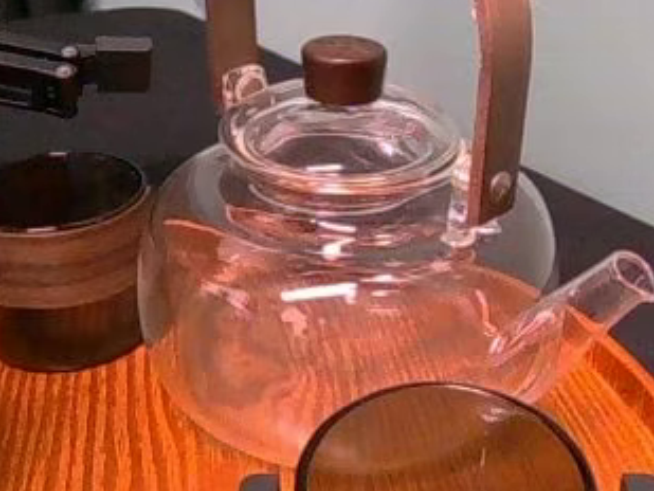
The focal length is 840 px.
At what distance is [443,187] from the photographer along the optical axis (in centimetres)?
24.5

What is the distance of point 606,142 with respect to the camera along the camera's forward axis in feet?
1.457

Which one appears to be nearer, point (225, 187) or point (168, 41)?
point (225, 187)

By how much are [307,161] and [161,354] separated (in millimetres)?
81

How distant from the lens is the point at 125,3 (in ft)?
3.012

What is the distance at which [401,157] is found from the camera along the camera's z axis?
0.251m

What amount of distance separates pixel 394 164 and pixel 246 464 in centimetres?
10.7

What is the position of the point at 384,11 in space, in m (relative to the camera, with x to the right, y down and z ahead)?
(0.040, -0.160, 0.571)

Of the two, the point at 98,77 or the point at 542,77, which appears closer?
the point at 98,77

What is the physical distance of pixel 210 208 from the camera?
0.267 meters

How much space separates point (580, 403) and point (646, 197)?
0.590 feet

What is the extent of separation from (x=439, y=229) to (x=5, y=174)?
18.1 cm

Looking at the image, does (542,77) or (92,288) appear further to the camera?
(542,77)

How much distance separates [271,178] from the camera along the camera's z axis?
0.251 meters

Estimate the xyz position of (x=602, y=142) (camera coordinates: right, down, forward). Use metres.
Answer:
(0.151, -0.057, 0.446)

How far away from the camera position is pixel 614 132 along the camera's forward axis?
1.433 feet

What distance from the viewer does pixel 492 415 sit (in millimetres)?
191

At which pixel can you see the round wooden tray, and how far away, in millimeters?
(102, 451), 278 millimeters
